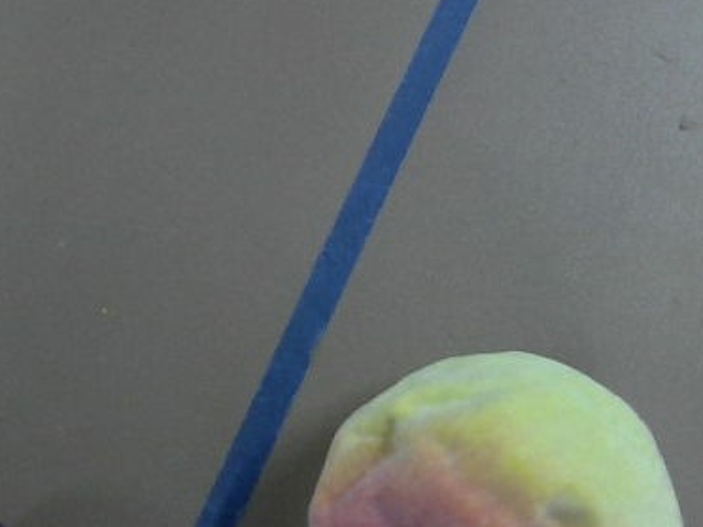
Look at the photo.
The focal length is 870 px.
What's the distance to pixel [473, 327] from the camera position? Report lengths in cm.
approximately 24.0 cm
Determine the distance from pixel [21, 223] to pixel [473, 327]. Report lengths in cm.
approximately 12.6 cm
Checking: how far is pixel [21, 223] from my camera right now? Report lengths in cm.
approximately 23.5 cm
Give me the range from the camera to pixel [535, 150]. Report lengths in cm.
approximately 24.7 cm
